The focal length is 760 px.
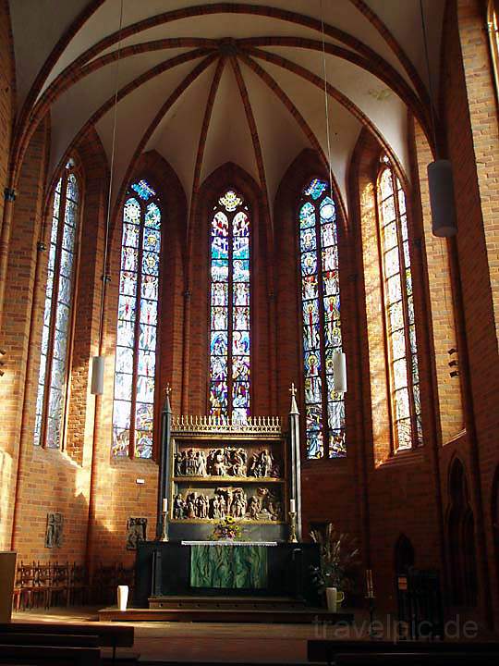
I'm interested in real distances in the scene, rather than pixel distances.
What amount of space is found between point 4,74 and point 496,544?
505 inches

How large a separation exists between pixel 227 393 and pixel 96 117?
26.5 ft

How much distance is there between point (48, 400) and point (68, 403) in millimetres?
826

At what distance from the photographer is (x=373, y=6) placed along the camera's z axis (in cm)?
1579

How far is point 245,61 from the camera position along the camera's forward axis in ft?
64.2

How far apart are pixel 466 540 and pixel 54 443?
9.92 metres

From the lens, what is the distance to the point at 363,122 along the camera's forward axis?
1859cm

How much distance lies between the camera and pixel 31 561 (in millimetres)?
16500

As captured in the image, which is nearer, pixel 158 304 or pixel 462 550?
pixel 462 550

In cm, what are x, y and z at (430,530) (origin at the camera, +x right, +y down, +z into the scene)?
(387, 422, 1623)

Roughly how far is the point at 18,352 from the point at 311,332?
321 inches

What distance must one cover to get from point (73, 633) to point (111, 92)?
15.3 metres

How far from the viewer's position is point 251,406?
20953 millimetres

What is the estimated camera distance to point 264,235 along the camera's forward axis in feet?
73.4

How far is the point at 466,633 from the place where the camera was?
1163cm

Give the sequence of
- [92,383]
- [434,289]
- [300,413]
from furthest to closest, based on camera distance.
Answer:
[300,413] > [434,289] > [92,383]

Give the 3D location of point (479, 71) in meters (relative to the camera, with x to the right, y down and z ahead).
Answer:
(4.16, -4.73, 13.75)

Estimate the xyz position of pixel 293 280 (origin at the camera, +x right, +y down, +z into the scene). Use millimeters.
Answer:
(1259, -1497, 21750)

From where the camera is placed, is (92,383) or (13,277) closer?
(92,383)

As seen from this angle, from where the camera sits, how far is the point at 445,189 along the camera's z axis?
9.43 meters

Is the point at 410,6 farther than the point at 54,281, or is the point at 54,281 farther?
the point at 54,281

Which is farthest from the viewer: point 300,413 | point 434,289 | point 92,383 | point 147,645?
point 300,413

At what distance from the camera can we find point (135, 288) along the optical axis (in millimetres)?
21406
